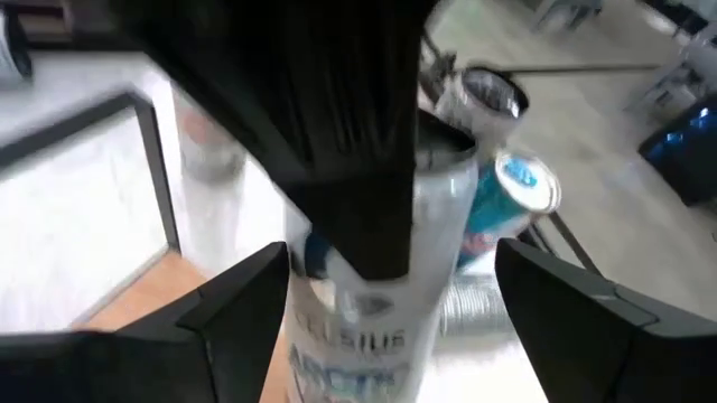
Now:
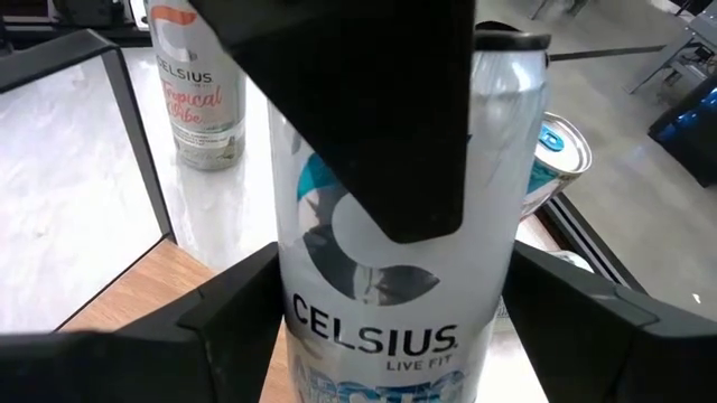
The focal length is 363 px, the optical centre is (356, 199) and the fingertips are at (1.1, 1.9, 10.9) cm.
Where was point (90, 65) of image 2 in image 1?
[123, 111]
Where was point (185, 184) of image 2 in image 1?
[188, 192]
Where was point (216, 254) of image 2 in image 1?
[215, 257]
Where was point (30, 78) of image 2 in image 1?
[80, 128]
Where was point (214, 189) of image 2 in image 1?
[215, 199]
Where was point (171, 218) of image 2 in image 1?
[178, 229]
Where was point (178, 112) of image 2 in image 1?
[187, 130]
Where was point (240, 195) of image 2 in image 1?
[239, 204]
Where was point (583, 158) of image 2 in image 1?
[553, 196]
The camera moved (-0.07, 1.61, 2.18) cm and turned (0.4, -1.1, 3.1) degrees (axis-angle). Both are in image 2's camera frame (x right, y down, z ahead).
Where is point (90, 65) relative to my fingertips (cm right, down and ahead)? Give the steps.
Match in image 1: (123, 111)
Lens distortion: small
Without the rotation = (123, 111) rotated by (-0.4, 1.1, -3.1) degrees = (129, 127)
Shift in y = 127 − 65 = 62 px
Pixels from centre = 127 − 199 = -72 px
Depth = (focal length × move down − pixels from centre × move ahead) / shift = (363 × 1.61 − (-72) × 2.18) / 62 = (584.43 − (-156.96)) / 62 = 741.39 / 62 = 12.0 cm
Right of the camera = (x − centre x) × depth / focal length = (90 − 356) × 12.0 / 363 = -8.8 cm
Down from the camera = (y − centre y) × depth / focal length = (65 − 199) × 12.0 / 363 = -4.4 cm
From the fingertips = (right, down, depth) − fingertips = (-8.8, -4.4, 12.0) − (1.1, 1.9, 10.9) = (-9.9, -6.3, 1.1) cm
If I closed now, would that point be between the fingertips? no
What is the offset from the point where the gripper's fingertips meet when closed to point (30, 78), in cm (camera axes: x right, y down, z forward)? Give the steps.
Match in image 1: (80, 128)
Lens distortion: small
Without the rotation = (80, 128) rotated by (-0.4, 1.1, -3.1) degrees = (88, 146)
Shift in y = 146 − 78 = 68 px
Pixels from centre = 146 − 199 = -53 px
Depth = (focal length × move down − pixels from centre × move ahead) / shift = (363 × 1.61 − (-53) × 2.18) / 68 = (584.43 − (-115.54)) / 68 = 699.97 / 68 = 10.3 cm
Right of the camera ≈ -9.4 cm
Down from the camera ≈ -3.5 cm
From the fingertips = (right, down, depth) − fingertips = (-9.4, -3.5, 10.3) − (1.1, 1.9, 10.9) = (-10.5, -5.4, -0.6) cm
If I closed now, would that point be between the fingertips? no
